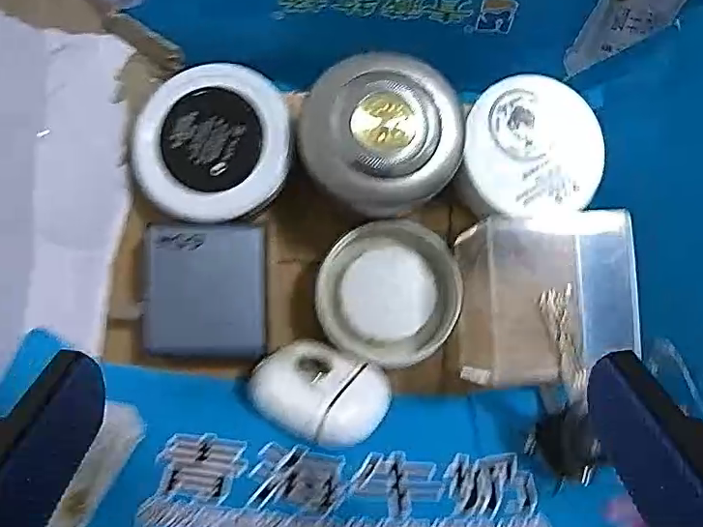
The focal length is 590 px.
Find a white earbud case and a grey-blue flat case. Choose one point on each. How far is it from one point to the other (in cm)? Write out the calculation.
White earbud case: at (318, 392), depth: about 22.7 cm
Grey-blue flat case: at (204, 288), depth: about 24.5 cm
Difference across the image: about 6.3 cm
Depth difference = 24.5 - 22.7 = 1.8 cm
Straight-line distance = sqrt(difference across the image^2 + depth difference^2) = sqrt(6.3^2 + 1.8^2) = 6.6 cm
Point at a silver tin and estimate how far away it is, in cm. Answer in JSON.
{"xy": [380, 130], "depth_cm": 24.2}
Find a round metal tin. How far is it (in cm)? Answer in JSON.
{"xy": [388, 292], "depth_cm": 26.0}
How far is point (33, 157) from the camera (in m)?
0.242
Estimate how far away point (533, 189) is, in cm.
25.0
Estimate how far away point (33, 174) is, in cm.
24.3
